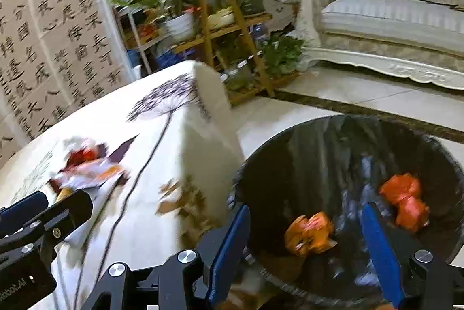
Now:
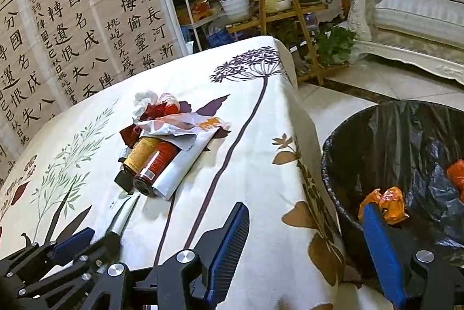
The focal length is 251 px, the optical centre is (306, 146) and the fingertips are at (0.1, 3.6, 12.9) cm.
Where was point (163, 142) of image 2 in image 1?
[75, 193]
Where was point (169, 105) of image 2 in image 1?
[87, 151]
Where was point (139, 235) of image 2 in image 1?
[64, 282]
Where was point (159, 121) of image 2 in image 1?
[69, 174]
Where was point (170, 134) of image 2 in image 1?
[74, 187]
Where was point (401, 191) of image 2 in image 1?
[327, 217]
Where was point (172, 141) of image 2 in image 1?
[80, 192]
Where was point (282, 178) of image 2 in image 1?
[161, 231]
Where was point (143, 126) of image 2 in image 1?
[60, 179]
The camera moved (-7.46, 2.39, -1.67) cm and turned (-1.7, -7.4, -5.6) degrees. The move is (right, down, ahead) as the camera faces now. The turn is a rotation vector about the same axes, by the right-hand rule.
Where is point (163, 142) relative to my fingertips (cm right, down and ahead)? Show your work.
Match in image 1: (75, 193)
Lens distortion: too large to triangulate
Estimated depth ~ 21.3 cm
Right of the camera ~ -13.7 cm
Down from the camera ~ -0.3 cm
Offset = (right, down, depth) - fingertips = (-13.7, -0.3, 21.3) - (0.1, 3.6, 12.9) = (-13.8, -3.9, 8.4) cm
Between the fingers? no
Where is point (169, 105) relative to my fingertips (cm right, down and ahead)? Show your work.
Match in image 1: (87, 151)
Lens distortion: too large to triangulate
Estimated depth ~ 27.2 cm
Right of the camera ~ -16.8 cm
Down from the camera ~ -4.9 cm
Offset = (right, down, depth) - fingertips = (-16.8, -4.9, 27.2) - (0.1, 3.6, 12.9) = (-16.9, -8.5, 14.3) cm
Between the fingers? no
